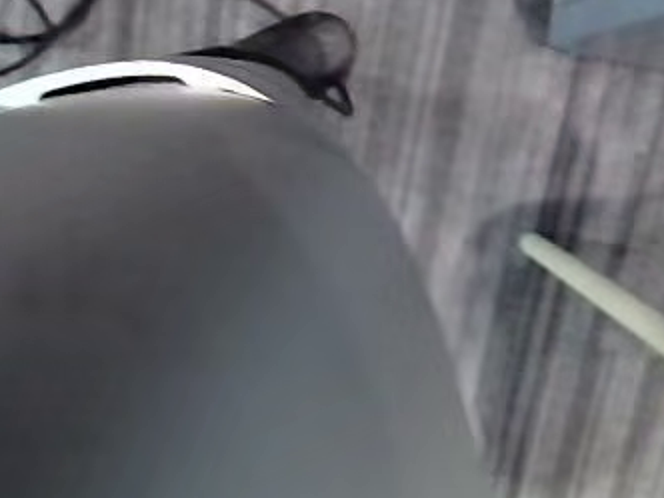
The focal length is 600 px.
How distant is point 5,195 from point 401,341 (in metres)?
0.05

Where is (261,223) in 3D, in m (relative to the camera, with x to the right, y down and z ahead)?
(-0.009, -0.004, 0.080)

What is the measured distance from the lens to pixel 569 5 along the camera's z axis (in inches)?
20.98

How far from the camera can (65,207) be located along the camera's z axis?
0.06 metres

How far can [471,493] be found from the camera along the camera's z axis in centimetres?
9.0

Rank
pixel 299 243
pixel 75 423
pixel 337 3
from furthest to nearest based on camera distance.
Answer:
pixel 337 3
pixel 299 243
pixel 75 423

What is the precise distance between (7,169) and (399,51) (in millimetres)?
590

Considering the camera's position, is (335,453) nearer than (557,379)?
Yes

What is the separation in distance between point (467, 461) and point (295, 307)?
1.64 inches

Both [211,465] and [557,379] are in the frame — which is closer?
[211,465]

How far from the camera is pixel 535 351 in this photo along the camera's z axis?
68.5 centimetres

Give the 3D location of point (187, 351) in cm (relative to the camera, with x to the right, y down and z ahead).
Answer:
(-1.4, 1.0, 6.2)

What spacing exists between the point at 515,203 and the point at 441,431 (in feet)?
1.96

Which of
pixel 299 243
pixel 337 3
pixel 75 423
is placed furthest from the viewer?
pixel 337 3

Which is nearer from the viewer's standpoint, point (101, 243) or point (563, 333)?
point (101, 243)

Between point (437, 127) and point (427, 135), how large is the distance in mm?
14

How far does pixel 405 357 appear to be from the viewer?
0.290 feet

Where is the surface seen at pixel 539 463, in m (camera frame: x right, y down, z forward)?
(0.246, 0.252, 0.700)

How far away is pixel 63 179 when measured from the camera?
0.221ft

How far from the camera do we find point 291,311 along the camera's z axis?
0.248ft

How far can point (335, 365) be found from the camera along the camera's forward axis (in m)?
0.08

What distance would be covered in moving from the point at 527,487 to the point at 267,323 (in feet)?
2.40

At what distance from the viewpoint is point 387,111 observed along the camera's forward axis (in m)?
0.62
